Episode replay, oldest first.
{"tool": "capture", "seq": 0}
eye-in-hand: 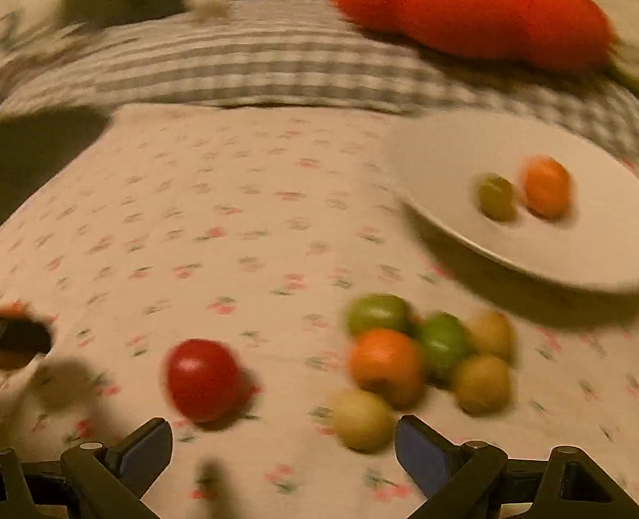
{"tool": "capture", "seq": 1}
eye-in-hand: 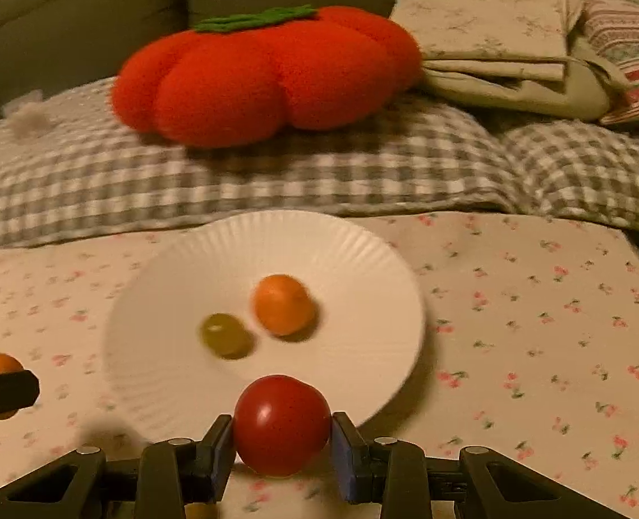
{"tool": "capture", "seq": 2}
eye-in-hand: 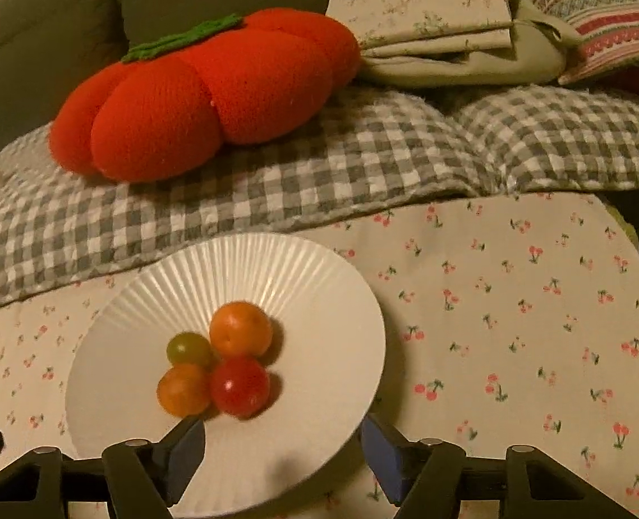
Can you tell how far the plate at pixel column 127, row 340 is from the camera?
282mm
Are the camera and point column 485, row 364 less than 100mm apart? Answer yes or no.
no
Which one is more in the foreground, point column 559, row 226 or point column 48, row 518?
point column 48, row 518
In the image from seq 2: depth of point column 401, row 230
339mm
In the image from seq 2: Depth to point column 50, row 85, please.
732mm
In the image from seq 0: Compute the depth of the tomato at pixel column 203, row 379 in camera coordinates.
170mm
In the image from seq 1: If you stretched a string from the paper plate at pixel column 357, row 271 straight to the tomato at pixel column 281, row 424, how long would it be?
198mm
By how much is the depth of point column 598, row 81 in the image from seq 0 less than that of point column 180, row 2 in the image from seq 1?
349mm
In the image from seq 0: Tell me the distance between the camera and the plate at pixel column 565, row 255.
241mm
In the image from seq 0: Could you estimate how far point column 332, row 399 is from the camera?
185mm
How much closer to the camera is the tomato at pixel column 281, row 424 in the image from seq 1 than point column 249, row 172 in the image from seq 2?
276mm
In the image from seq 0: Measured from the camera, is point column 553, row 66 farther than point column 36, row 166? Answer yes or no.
no
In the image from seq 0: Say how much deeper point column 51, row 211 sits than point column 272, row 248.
63mm
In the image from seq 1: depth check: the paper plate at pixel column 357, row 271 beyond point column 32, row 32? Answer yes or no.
no
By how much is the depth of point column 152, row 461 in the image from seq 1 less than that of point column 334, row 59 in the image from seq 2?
311mm
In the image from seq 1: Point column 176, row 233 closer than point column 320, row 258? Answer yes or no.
no
